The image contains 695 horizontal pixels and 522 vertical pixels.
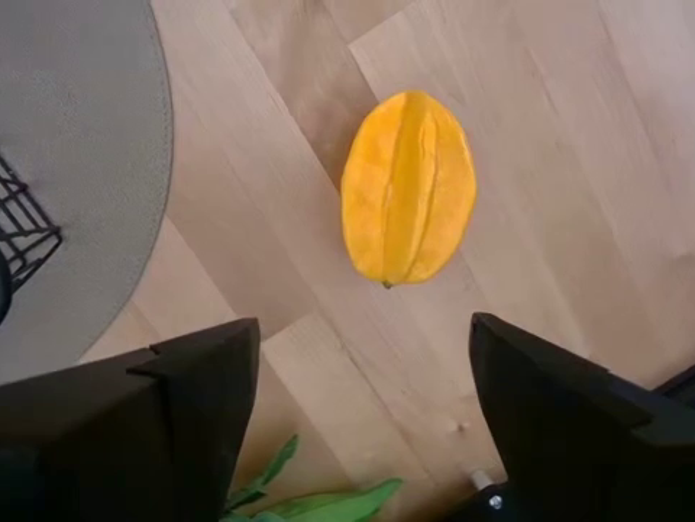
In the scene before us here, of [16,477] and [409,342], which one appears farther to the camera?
[409,342]

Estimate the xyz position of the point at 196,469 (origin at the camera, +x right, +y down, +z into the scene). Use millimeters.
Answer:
(-25, 35, 77)

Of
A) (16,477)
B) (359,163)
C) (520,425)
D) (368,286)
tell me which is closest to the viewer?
(16,477)

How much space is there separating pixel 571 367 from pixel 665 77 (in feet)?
1.032

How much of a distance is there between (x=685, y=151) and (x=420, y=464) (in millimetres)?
273

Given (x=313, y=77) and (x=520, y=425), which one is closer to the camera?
(x=520, y=425)

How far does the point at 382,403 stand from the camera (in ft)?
1.056

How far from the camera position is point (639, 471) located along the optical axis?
0.164 feet

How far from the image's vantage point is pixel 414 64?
0.277m

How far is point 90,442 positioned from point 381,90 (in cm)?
26.0

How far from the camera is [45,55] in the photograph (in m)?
0.237

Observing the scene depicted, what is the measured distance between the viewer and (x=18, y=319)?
262 mm

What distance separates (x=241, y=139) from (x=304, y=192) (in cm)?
4.7

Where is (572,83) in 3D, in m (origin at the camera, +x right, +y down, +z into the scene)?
(0.136, -0.108, 0.298)

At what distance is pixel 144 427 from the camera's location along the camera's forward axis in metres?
0.062

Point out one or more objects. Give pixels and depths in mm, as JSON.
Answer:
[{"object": "yellow star fruit", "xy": [409, 190], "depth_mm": 233}]

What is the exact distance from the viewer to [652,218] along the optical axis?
1.080 ft

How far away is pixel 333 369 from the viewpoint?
0.309 meters
